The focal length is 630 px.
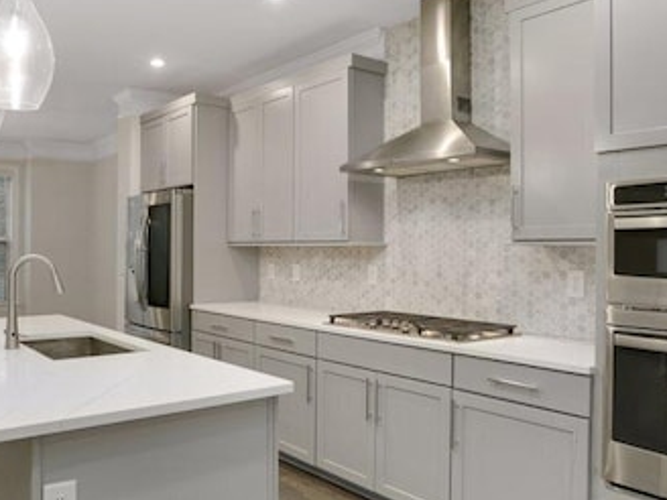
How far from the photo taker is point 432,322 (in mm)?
3408

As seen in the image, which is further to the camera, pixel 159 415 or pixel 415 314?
pixel 415 314

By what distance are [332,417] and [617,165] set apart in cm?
188

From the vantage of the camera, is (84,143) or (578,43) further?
(84,143)

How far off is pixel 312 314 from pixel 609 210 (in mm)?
2233

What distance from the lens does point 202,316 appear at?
4.42m

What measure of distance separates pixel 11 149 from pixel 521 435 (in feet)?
24.1

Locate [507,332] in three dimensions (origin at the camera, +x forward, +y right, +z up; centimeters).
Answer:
(309, 81, -40)

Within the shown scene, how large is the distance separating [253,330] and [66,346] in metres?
1.31

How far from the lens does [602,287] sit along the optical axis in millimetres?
2362

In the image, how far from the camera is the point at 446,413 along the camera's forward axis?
2.82 m

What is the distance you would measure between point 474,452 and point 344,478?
0.89 m

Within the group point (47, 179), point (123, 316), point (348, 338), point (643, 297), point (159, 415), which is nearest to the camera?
point (159, 415)

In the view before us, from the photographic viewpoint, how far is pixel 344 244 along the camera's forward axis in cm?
397

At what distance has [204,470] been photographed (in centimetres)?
179

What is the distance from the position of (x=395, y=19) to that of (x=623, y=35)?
1.75 metres

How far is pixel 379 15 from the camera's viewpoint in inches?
148

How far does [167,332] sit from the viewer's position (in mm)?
4577

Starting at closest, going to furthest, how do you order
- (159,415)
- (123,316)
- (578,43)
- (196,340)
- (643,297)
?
1. (159,415)
2. (643,297)
3. (578,43)
4. (196,340)
5. (123,316)

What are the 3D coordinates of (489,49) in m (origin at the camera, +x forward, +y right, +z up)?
(3.43, 0.80, 1.05)

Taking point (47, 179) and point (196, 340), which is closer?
point (196, 340)

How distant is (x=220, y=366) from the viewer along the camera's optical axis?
2.13m

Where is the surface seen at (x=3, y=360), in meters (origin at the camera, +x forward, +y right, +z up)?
(2.14, -1.20, -0.40)
